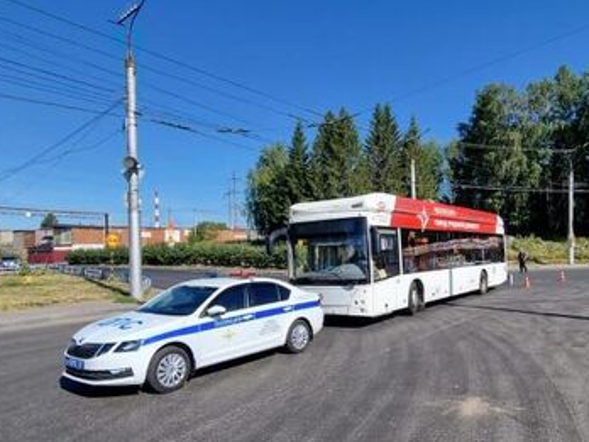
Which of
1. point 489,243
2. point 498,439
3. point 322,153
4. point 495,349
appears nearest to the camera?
point 498,439

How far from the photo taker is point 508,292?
20376 mm

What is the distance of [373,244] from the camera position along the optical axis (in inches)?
490

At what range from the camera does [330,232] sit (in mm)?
12795

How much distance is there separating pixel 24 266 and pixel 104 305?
22230mm

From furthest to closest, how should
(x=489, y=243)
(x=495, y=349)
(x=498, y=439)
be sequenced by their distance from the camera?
(x=489, y=243)
(x=495, y=349)
(x=498, y=439)

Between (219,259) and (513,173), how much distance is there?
1220 inches

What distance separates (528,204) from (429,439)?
59.2m

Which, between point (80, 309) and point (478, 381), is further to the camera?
point (80, 309)

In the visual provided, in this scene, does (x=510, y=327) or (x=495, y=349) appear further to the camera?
(x=510, y=327)

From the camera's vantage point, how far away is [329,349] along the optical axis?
10092mm

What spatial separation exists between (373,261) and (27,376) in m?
6.99

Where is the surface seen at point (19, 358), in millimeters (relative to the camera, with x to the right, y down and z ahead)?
(-5061, 2553, 10736)

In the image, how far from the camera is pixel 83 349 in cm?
738

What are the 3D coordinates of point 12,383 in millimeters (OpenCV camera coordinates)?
(-4148, 2417, 8573)

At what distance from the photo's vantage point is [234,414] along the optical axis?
6.39m

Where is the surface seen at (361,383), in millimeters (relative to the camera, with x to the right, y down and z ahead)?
(911, 2200, 7490)

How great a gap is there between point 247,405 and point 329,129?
5462cm

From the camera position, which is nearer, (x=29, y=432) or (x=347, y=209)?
(x=29, y=432)

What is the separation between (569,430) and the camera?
208 inches

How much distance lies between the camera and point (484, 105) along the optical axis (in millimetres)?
59814

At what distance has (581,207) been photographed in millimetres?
59131

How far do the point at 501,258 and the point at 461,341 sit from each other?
12857 millimetres
